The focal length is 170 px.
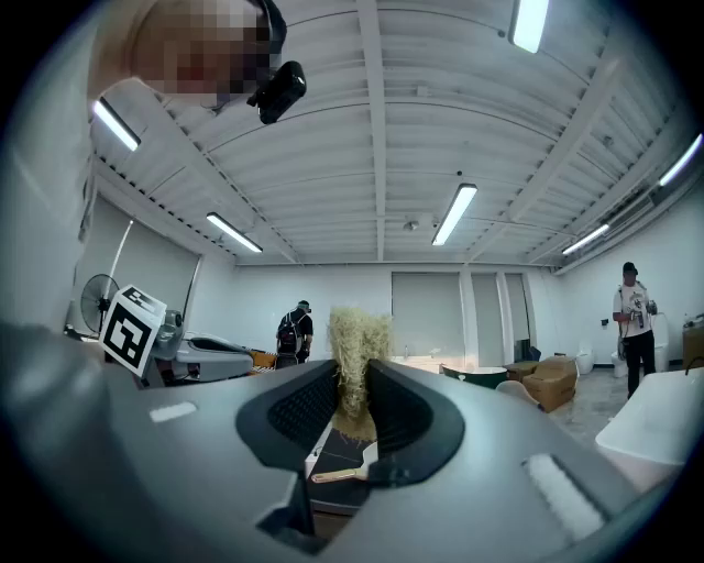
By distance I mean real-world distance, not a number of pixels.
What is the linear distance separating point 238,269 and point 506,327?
6.519 m

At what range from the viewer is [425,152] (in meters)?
1.255

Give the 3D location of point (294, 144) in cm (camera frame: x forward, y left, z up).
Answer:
(124.2, 56.3, 123.8)

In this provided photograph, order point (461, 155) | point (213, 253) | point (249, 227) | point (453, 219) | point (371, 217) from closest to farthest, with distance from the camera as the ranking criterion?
point (461, 155), point (453, 219), point (371, 217), point (249, 227), point (213, 253)

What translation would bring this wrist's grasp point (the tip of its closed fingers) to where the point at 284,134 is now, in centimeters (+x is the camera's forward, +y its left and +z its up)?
(102.8, 62.1, 132.9)

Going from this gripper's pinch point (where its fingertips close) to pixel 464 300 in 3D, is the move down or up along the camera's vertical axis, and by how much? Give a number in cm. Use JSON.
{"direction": "down", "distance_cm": 41.5}

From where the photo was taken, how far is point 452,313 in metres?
3.012

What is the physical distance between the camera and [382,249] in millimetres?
2848

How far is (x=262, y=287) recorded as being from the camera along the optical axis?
366.2 cm

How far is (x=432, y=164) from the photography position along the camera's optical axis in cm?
136.6

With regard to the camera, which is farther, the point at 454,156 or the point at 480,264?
the point at 480,264

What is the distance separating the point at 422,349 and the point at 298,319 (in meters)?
2.330

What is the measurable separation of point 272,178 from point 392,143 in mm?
1346

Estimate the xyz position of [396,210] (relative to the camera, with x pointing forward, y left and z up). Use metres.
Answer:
(2.107, -0.562, 0.907)

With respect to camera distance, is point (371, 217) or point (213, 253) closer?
point (371, 217)

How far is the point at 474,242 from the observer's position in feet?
8.654

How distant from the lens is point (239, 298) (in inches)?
143.79

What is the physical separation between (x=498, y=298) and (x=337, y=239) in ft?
11.825

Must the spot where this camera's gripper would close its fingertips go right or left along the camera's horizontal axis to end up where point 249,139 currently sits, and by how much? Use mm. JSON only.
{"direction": "left", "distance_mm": 985}

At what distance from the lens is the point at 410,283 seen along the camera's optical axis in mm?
3318

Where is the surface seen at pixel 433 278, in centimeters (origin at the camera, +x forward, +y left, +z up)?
(328.6, -166.3, -2.2)

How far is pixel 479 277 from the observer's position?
3101mm

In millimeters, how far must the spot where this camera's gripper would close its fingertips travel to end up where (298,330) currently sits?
2181

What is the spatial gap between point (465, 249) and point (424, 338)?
1.943 meters

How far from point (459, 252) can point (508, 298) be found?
1.502 metres

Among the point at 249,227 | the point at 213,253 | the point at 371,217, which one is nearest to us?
the point at 371,217

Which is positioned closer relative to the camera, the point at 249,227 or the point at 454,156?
the point at 454,156
